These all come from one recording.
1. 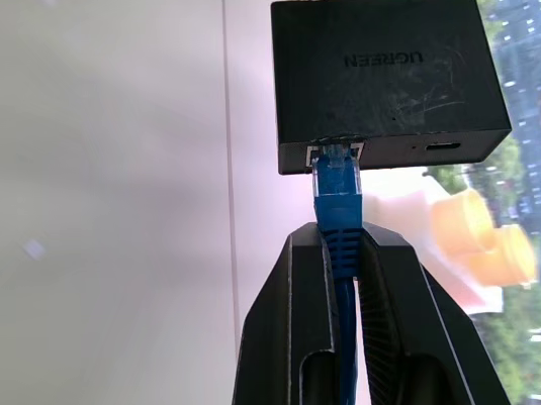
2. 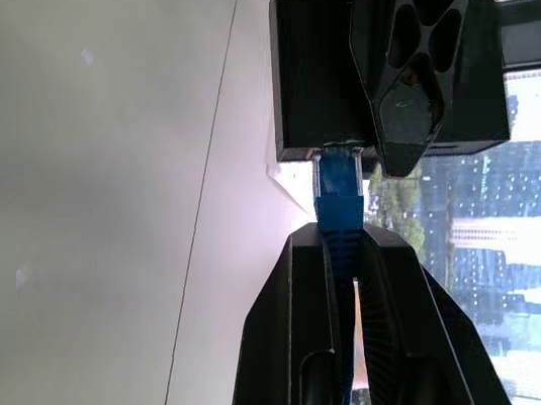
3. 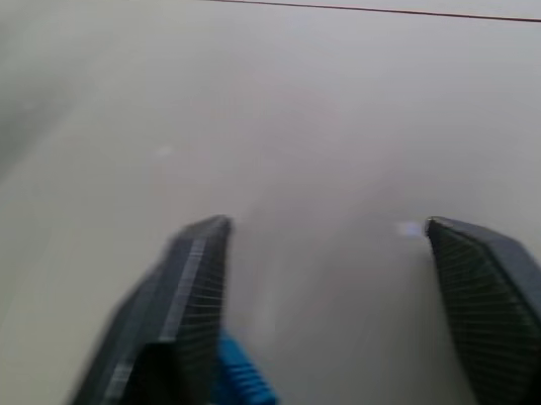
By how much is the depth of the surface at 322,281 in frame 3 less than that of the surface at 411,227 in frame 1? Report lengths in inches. 9.4 inches
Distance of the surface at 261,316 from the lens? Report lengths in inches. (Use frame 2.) Approximately 2.7 inches
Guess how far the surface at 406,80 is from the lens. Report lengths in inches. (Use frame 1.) Approximately 3.8 inches
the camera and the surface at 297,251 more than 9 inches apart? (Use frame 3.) No
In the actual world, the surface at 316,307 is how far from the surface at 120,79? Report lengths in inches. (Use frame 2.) Approximately 7.4 inches
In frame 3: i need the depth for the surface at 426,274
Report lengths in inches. Approximately 3.7 inches
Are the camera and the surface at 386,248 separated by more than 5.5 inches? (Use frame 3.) No
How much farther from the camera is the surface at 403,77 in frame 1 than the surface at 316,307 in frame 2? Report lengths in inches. 1.3 inches
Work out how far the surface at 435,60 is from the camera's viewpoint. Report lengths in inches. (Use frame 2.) Approximately 3.3 inches
